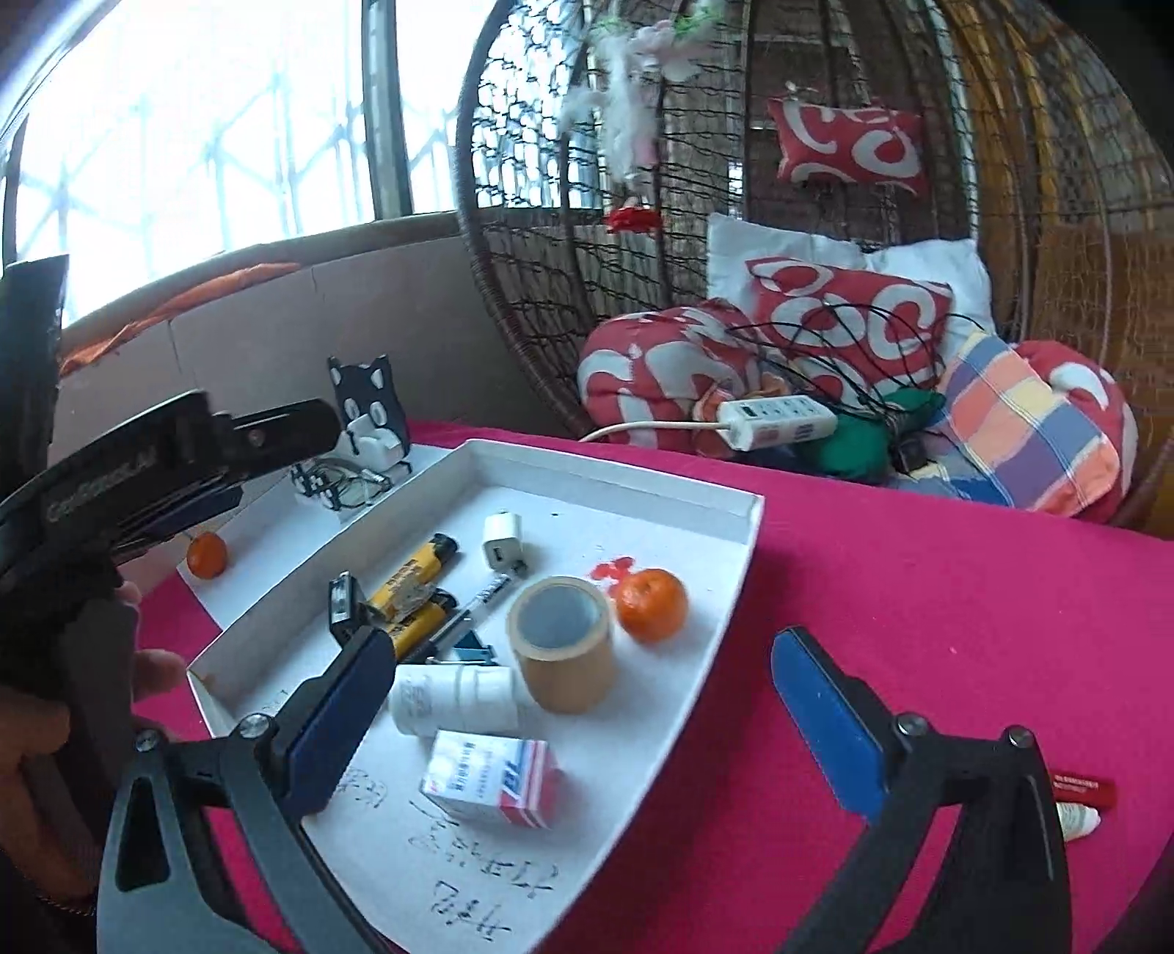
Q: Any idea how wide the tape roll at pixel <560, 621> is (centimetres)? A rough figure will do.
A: 4
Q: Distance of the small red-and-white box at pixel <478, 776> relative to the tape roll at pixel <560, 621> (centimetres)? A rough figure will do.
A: 8
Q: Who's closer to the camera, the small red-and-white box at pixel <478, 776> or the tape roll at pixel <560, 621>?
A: small red-and-white box
